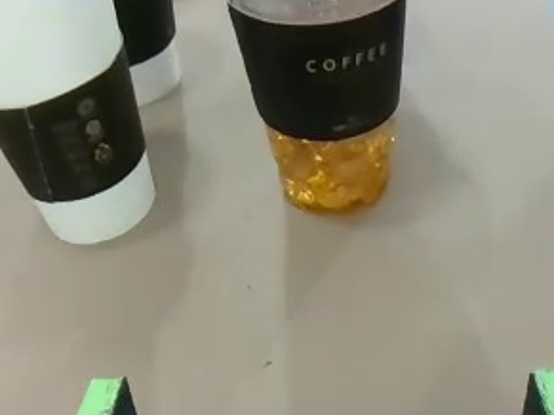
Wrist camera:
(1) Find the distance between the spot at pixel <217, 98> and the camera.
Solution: 42.7 centimetres
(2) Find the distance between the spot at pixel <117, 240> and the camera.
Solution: 34.3 centimetres
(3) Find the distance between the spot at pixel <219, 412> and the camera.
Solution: 26.1 centimetres
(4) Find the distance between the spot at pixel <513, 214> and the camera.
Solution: 31.7 centimetres
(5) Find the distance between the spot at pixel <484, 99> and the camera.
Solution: 38.9 centimetres
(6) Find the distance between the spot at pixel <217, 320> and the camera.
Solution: 29.6 centimetres
